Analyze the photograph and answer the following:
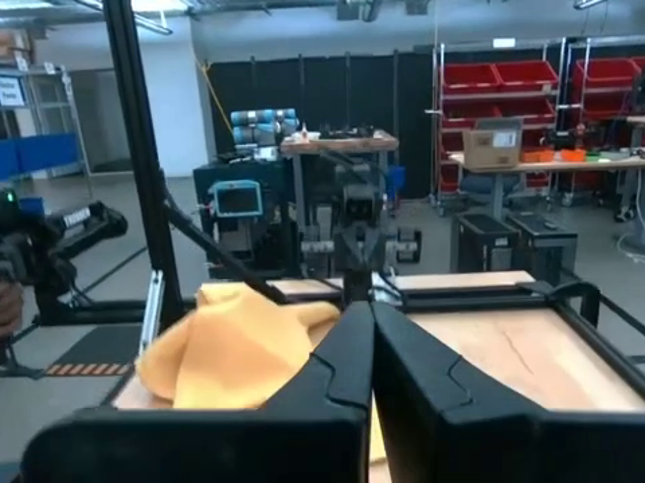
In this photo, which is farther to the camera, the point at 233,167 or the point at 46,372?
the point at 233,167

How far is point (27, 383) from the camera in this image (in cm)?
214.1

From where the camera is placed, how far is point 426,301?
32.58 inches

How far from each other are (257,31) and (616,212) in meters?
4.182

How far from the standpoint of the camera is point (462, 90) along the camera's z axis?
4296 millimetres

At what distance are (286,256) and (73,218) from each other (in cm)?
225.0

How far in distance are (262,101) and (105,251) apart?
2.282m

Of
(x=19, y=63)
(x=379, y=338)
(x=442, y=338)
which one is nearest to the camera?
(x=379, y=338)

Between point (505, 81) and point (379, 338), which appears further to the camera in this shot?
point (505, 81)

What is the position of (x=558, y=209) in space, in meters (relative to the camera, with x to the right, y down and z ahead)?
(2.470, -0.330, 4.467)

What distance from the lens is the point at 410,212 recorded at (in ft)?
14.715

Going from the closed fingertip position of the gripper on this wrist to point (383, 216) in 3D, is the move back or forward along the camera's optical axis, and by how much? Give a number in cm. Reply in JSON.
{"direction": "forward", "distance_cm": 54.7}

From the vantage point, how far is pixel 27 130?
13.370 feet

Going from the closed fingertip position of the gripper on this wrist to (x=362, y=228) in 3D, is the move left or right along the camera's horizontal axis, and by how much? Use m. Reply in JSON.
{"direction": "right", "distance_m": 0.045}

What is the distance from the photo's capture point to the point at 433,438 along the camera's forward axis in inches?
2.36

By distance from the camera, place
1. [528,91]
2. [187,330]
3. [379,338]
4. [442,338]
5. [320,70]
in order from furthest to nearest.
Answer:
[320,70], [528,91], [442,338], [187,330], [379,338]

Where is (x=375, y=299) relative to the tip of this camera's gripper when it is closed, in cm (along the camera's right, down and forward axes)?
(8.8, 9.2, 71.3)

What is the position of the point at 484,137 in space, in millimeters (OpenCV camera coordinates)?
(1073, -688, 2846)

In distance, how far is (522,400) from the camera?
6.1 cm

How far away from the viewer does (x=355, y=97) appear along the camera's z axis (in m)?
4.746

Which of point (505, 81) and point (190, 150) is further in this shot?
point (190, 150)

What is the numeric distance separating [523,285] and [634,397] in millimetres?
327

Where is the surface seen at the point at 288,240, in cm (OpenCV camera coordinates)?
(-23.8, -0.4, 307.8)

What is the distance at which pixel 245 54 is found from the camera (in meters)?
4.926

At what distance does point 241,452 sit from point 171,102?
5.400m

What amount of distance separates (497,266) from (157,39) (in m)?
4.330

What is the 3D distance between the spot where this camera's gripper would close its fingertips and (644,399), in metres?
0.622
